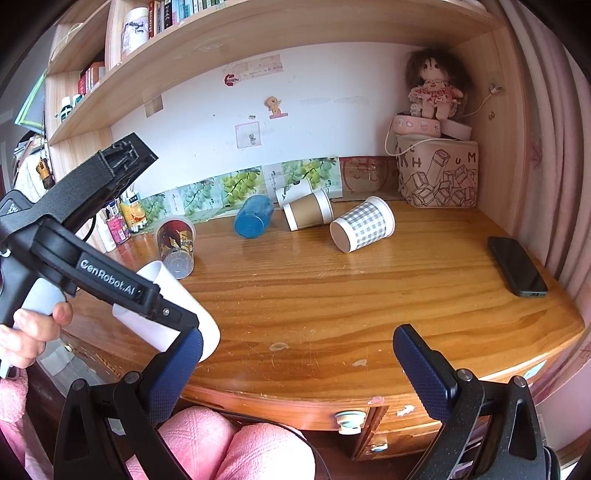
- sensor-to-pixel (199,138) distance: 56.3 cm
- pixel (401,235) depth (from camera): 37.0 cm
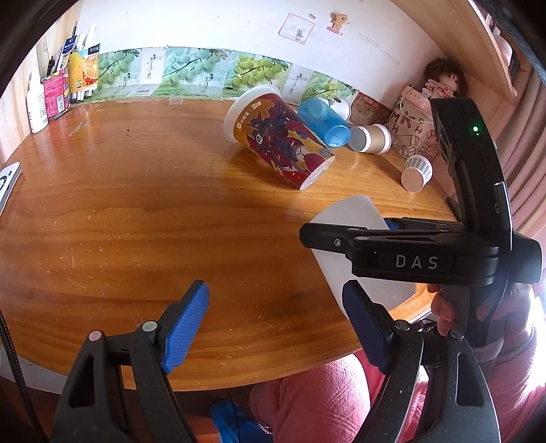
- sensor-to-pixel (229,375) distance: 10.5 cm
- pixel (351,118) depth (from camera): 55.8 cm
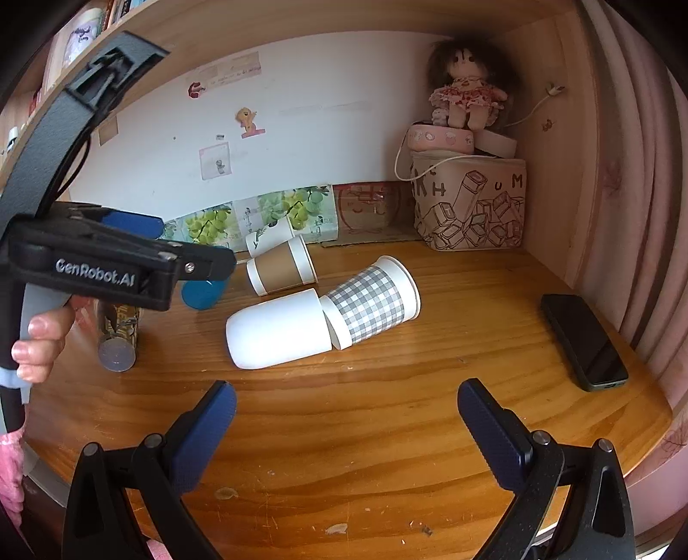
- sensor-to-pixel (269,193) distance: 51.2 cm
- pixel (157,213) depth (from camera): 51.1 cm
